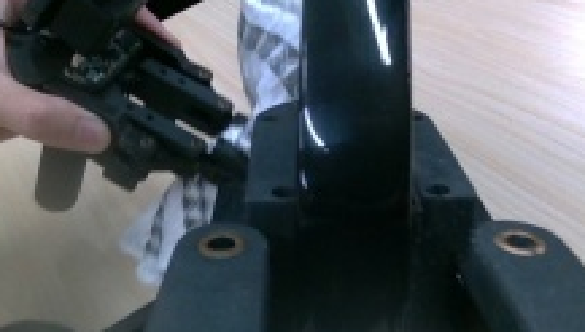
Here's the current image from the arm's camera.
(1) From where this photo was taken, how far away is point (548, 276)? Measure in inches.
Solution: I'd estimate 2.6 in.
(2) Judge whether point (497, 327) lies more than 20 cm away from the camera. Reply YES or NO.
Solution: NO.
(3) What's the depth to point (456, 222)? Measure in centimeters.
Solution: Looks like 8.1 cm.
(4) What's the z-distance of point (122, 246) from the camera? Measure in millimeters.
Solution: 314 mm from the camera.
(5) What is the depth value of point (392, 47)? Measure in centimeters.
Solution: It's roughly 7.2 cm from the lens.
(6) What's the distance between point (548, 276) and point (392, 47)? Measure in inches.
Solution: About 1.3 in.
